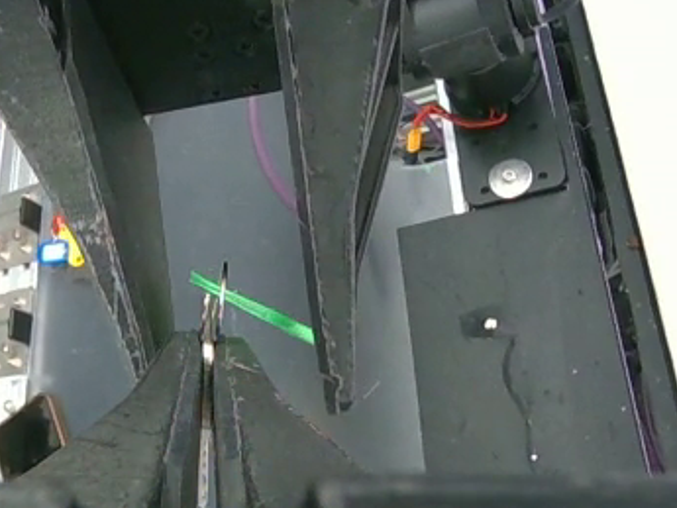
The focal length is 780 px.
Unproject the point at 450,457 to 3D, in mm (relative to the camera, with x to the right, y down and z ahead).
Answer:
(72, 134, 522)

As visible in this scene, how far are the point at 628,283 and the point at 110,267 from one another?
0.446 metres

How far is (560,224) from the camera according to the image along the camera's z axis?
0.551 metres

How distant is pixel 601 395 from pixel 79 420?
16.50 inches

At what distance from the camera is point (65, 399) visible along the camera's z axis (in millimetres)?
668

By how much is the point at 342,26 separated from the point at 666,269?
44.3cm

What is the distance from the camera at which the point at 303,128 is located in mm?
131

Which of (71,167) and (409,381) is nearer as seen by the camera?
(71,167)

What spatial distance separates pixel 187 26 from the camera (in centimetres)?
15.7

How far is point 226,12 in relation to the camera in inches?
6.13

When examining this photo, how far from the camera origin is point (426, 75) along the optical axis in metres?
0.518

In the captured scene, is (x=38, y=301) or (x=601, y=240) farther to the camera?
(x=38, y=301)

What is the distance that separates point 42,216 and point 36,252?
0.039 metres

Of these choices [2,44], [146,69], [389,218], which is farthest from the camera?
[389,218]

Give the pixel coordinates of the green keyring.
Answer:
(256, 308)

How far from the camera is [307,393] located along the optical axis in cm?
58.2

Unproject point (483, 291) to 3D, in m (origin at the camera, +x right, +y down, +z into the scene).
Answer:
(0.098, 0.026, 0.553)

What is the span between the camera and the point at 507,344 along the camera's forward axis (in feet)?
1.755
